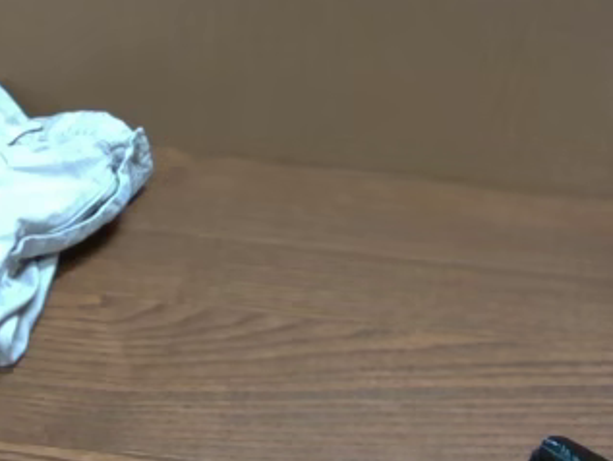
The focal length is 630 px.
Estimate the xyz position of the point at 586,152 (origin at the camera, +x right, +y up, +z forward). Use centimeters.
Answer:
(26.5, 7.5, 63.6)

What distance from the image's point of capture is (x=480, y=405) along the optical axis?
0.365 meters

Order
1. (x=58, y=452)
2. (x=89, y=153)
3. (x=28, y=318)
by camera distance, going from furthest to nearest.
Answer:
1. (x=89, y=153)
2. (x=28, y=318)
3. (x=58, y=452)

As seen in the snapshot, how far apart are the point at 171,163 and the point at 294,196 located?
0.396 ft

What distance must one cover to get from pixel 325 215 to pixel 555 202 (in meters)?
0.244

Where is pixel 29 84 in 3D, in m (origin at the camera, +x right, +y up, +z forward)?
(-0.259, 0.137, 0.561)

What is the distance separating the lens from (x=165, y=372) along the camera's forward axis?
1.118 feet

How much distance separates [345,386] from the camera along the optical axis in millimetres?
358

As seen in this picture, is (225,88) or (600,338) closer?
(600,338)

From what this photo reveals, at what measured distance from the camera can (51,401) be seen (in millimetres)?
307

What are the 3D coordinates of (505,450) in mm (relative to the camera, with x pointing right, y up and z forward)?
(102, -114, 338)

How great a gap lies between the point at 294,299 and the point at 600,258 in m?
0.279

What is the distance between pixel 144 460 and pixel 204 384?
6.0 centimetres

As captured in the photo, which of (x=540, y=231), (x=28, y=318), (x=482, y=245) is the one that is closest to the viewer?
(x=28, y=318)

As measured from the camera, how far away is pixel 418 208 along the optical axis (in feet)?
1.900

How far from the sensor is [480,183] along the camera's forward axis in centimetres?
64.7

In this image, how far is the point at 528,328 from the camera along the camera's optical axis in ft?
1.447

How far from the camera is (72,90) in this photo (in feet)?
1.862

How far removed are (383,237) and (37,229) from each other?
273 millimetres

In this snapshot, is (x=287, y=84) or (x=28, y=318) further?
(x=287, y=84)

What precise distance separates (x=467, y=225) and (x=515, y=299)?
0.352 ft

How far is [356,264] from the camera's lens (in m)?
0.477

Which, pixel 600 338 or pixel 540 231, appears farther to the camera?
pixel 540 231
